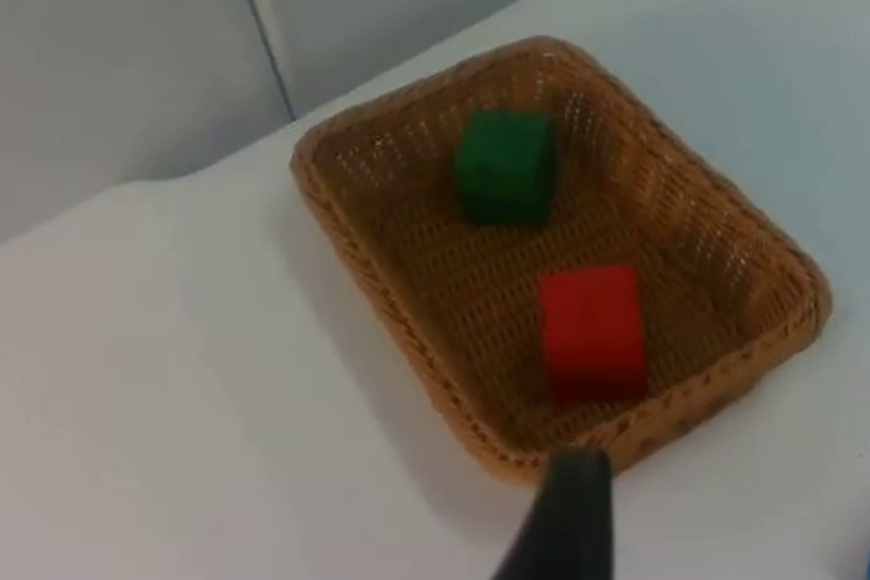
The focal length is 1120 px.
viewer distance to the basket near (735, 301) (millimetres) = 603
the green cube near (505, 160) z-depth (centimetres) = 63.6
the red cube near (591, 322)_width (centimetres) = 4.7
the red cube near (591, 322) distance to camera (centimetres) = 54.6
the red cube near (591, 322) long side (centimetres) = 6.6
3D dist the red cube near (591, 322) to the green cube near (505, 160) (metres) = 0.130
